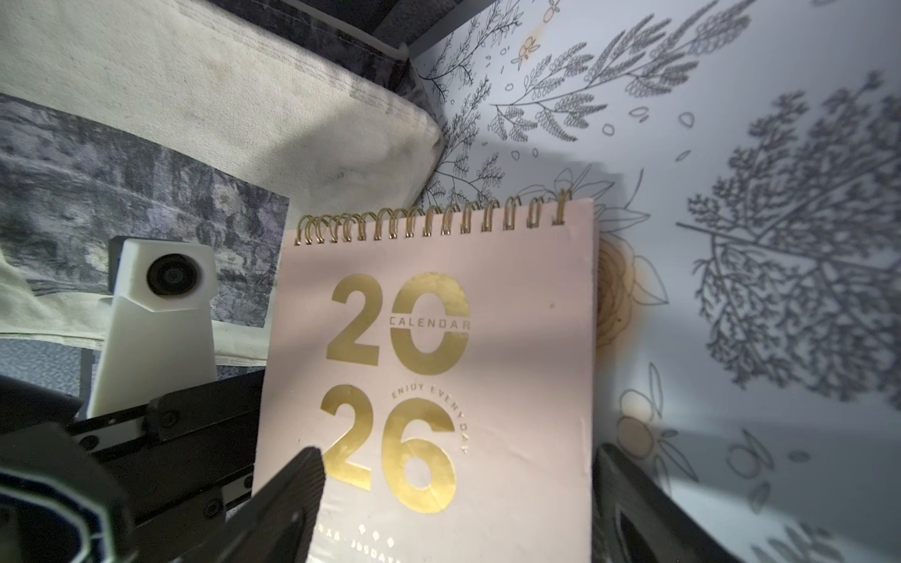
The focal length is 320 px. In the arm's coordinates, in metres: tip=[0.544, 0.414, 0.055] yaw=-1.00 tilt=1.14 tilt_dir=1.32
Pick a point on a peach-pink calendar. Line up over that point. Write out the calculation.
Peach-pink calendar: at (439, 365)
Where the gripper would land: (469, 461)
Gap right in the image ≈ -0.008 m
Gap up in the image ≈ 0.026 m
Image right, in the arm's axes = (cos(yaw), sin(yaw)) = (cos(-1.00), sin(-1.00)) = (0.540, -0.841)
Image up, in the arm's axes = (-sin(yaw), cos(yaw)) = (0.841, 0.540)
Move = gap right × image right + gap up × image up = -0.008 × (0.540, -0.841) + 0.026 × (0.841, 0.540) = (0.018, 0.021) m
Goal = tip + move = (0.544, 0.414) + (0.018, 0.021) = (0.562, 0.435) m
Distance to move = √(0.018² + 0.021²) = 0.028 m
Lined up to begin with (within 0.02 m)? 0.028 ≥ 0.02, so no
